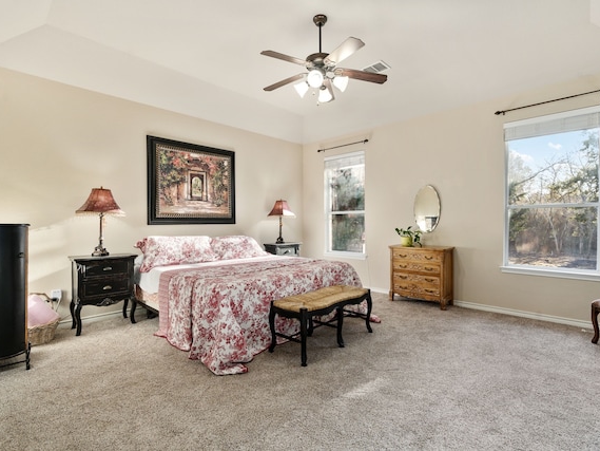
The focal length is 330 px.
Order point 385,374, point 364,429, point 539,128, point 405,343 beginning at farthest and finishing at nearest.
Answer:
1. point 539,128
2. point 405,343
3. point 385,374
4. point 364,429

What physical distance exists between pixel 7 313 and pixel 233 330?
66.4 inches

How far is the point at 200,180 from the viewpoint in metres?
4.81

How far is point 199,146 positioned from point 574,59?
182 inches

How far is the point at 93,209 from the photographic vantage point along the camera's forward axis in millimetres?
3506

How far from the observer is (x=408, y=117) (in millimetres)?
4886

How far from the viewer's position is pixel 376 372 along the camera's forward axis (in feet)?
8.07

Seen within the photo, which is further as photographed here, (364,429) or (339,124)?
(339,124)

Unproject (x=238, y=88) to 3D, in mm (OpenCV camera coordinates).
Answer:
(-894, -2011, 4812)

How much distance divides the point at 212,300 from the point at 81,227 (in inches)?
87.1

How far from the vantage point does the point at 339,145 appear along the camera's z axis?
5769mm

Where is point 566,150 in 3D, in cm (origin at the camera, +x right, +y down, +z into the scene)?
(306, -86, 367)

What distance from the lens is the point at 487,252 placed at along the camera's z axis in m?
4.18

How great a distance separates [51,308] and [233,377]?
7.32ft

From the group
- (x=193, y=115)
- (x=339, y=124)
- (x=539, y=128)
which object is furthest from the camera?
(x=339, y=124)

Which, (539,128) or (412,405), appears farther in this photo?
(539,128)

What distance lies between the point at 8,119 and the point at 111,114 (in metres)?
0.95

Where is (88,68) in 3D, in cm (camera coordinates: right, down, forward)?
(-238, -177, 374)

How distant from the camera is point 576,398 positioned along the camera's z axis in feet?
6.75

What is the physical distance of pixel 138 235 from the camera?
4236mm

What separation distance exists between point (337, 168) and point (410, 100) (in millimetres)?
1702

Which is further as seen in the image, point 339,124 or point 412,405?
point 339,124

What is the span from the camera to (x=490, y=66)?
3798 mm
